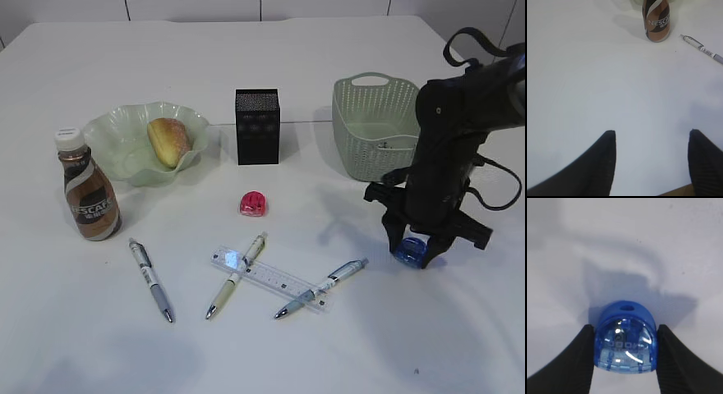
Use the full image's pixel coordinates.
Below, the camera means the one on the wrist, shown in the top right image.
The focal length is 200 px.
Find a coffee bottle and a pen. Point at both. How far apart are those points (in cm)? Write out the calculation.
Coffee bottle: pixel (656, 21), depth: about 40.5 cm
Pen: pixel (709, 52), depth: about 42.9 cm
Offset across the image: about 12.8 cm
Depth offset = 42.9 - 40.5 = 2.4 cm
Straight-line distance = sqrt(offset across the image^2 + depth offset^2) = sqrt(12.8^2 + 2.4^2) = 13.0 cm
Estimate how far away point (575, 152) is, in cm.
37.3
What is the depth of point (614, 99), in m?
0.41
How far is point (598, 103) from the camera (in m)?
0.41
